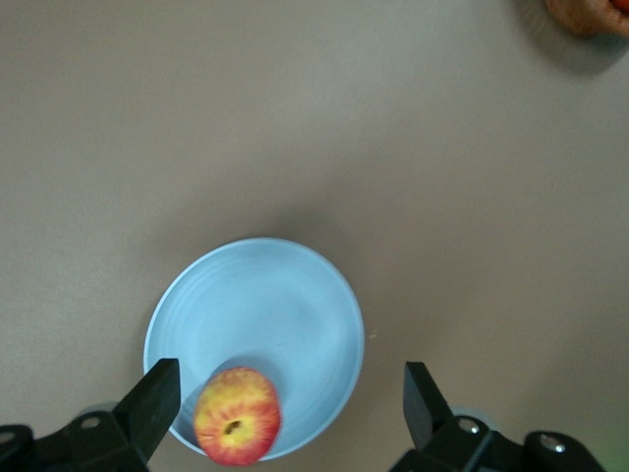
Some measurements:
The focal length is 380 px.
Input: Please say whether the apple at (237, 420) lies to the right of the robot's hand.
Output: no
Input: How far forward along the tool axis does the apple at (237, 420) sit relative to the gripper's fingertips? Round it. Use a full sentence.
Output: Along the tool axis, the apple at (237, 420) sits beyond the tool tip by 13 cm.
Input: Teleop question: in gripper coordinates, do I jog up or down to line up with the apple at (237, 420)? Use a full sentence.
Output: To aim directly at the apple at (237, 420), the end effector must shift, in its own frame, down.
